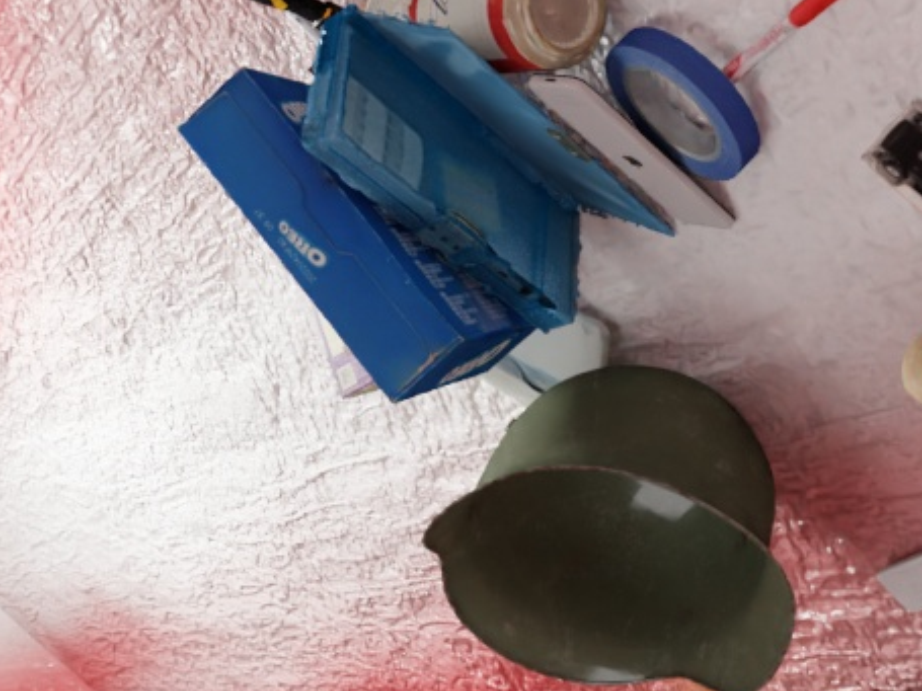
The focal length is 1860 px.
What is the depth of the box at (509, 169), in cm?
104.2
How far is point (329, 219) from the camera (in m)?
1.08
